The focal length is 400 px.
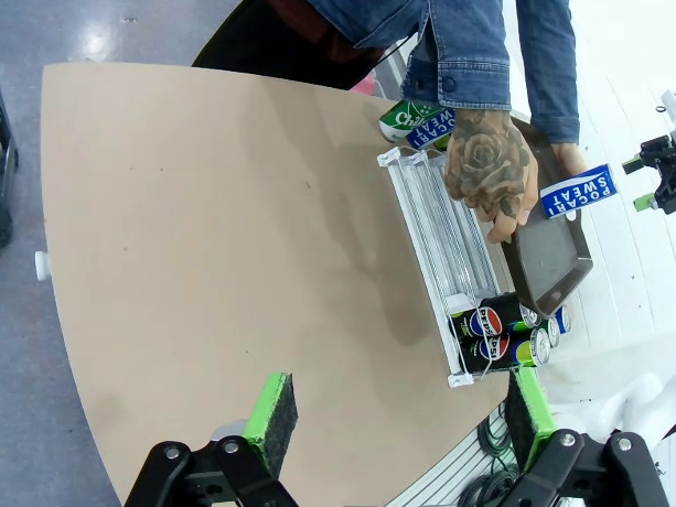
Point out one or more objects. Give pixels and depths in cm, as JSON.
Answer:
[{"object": "table", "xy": [211, 230], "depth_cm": 40.3}]

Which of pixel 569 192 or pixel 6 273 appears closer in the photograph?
pixel 569 192

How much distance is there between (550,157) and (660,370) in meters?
1.689

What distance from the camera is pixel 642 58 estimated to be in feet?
4.372

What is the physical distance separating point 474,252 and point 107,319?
24.12 inches

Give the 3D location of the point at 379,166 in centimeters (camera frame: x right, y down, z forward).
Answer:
(6.5, -13.5, 61.2)

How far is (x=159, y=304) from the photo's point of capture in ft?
1.142

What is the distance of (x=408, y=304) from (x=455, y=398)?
176 mm

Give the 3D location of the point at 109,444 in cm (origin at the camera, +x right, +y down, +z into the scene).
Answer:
(-19.9, 16.6, 27.9)

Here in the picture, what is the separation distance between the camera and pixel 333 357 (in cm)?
45.8

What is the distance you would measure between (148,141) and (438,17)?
0.336 meters

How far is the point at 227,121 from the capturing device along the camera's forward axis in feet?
1.481

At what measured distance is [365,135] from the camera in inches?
24.05

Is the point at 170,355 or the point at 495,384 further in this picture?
the point at 495,384

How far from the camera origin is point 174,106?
410 millimetres

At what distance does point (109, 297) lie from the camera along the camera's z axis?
319mm

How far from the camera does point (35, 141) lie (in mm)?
1014

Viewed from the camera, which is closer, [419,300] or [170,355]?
[170,355]
